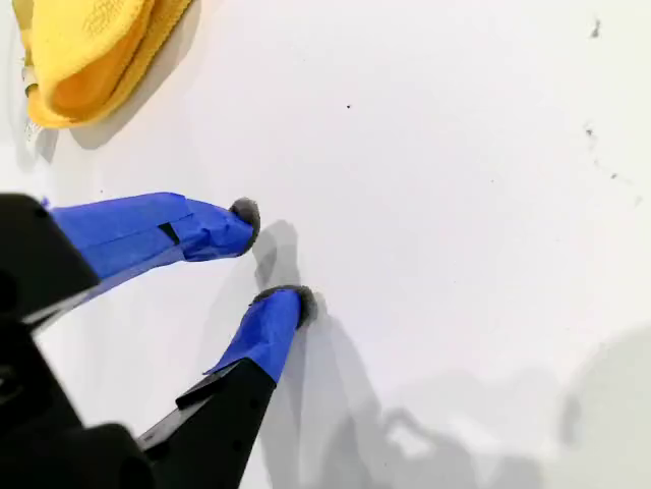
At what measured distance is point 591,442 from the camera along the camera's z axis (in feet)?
0.34

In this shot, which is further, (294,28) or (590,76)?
(294,28)

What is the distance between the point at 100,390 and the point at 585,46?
9.36 inches

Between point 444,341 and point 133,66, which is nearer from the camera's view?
point 444,341

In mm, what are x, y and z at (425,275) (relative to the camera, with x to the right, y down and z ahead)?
(27, 9, 127)

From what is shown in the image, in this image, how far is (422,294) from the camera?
0.13 meters

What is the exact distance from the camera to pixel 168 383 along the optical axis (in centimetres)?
19.2

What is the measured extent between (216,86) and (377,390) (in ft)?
0.44

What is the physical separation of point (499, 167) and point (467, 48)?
0.111 ft

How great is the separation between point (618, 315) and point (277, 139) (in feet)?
0.38

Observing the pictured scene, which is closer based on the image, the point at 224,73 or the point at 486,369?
the point at 486,369

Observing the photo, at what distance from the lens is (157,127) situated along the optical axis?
21.2cm

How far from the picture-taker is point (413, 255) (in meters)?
0.13

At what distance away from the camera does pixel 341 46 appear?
0.486 feet

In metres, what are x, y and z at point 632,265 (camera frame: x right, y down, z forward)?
(0.065, 0.005, 0.099)

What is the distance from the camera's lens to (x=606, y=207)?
0.10 meters

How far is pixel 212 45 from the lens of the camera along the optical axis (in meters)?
0.19

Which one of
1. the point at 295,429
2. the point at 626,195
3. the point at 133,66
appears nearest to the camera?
the point at 626,195

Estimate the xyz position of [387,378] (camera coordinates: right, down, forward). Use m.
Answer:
(0.017, 0.039, 0.133)

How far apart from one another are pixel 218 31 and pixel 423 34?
9.6 cm

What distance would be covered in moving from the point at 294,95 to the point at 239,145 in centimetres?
3.1

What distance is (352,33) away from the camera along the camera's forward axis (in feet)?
0.48

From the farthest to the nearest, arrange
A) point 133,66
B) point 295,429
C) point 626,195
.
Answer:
point 133,66 → point 295,429 → point 626,195
